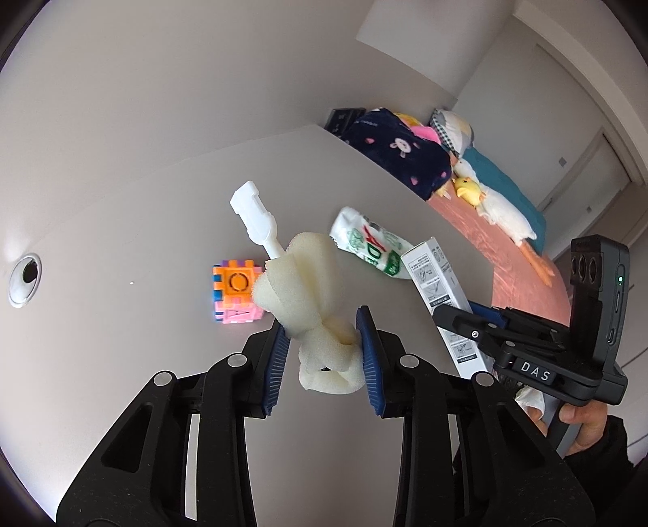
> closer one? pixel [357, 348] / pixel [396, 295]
pixel [357, 348]
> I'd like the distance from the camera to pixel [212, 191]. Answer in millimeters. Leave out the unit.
282
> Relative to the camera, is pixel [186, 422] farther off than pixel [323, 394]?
No
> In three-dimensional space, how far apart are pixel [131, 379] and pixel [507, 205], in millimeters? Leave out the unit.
1869
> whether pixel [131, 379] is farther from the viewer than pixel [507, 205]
No
